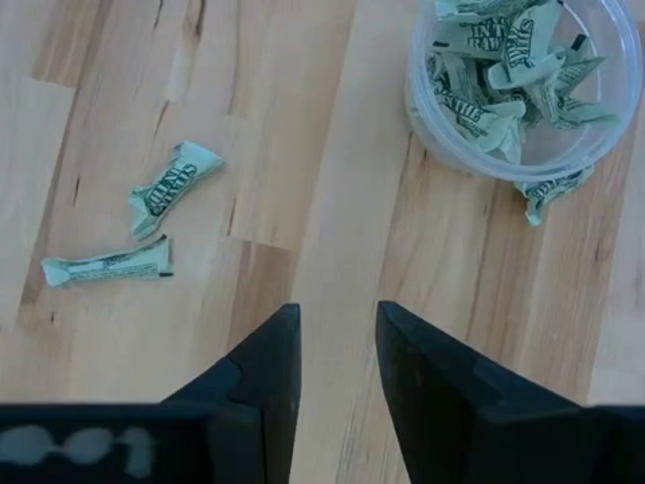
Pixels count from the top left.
[request] Give the depth of the spot at (321, 42) relative to the camera. No need to be exact. Use a full sentence.
[reply] From the viewpoint of this photo, the spot at (321, 42) is 9 inches away.
[request] Give the depth of the spot at (15, 66) relative to the camera. No need to be exact. Use a full sentence.
[reply] From the viewpoint of this photo, the spot at (15, 66) is 8 inches away.
[request] Give the depth of the spot at (191, 230) relative to the camera. No need to be exact. Use a full sentence.
[reply] From the viewpoint of this photo, the spot at (191, 230) is 9 inches away.
[request] Give the depth of the spot at (454, 303) relative to the camera. No need to be exact. Use a full sentence.
[reply] From the viewpoint of this photo, the spot at (454, 303) is 9 inches away.
[request] Give the depth of the spot at (570, 386) relative to the camera. No need to be exact. Use a full sentence.
[reply] From the viewpoint of this photo, the spot at (570, 386) is 10 inches away.
